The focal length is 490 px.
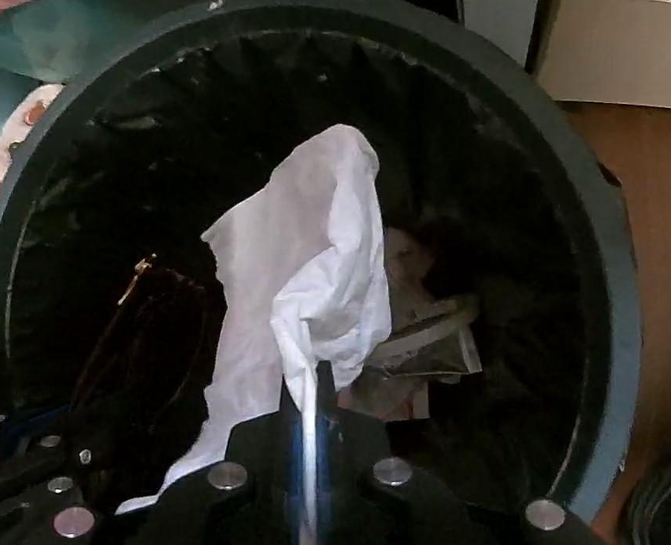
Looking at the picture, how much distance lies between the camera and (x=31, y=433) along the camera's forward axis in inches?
5.01

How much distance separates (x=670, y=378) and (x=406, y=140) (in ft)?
1.21

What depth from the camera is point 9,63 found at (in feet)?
1.46

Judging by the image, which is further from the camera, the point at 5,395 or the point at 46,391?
the point at 46,391

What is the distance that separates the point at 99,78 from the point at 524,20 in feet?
0.88

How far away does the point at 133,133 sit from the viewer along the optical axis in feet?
0.70

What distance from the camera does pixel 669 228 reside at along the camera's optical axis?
38.9 centimetres

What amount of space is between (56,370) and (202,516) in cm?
19.9

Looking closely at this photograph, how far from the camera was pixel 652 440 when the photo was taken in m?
0.38

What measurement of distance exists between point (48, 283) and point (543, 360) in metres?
0.24

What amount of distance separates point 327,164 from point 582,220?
0.08 metres

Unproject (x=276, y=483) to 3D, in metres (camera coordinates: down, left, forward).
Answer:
(0.038, 0.010, 0.081)

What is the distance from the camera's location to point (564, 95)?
0.38 meters

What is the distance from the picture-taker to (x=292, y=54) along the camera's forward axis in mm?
184

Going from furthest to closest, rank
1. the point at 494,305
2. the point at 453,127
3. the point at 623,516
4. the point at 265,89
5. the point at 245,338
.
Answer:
1. the point at 623,516
2. the point at 494,305
3. the point at 265,89
4. the point at 453,127
5. the point at 245,338

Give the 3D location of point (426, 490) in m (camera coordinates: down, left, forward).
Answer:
(0.036, -0.016, 0.074)

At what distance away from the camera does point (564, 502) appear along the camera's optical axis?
0.13 m

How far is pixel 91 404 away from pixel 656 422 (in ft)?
1.53

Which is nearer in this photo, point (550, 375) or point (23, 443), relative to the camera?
point (23, 443)

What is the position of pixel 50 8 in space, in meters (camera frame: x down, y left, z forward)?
(-0.244, 0.258, 0.343)

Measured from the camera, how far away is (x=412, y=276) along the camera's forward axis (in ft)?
1.26

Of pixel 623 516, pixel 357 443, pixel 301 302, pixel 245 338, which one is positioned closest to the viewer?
pixel 357 443

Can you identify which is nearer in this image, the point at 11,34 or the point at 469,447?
the point at 469,447
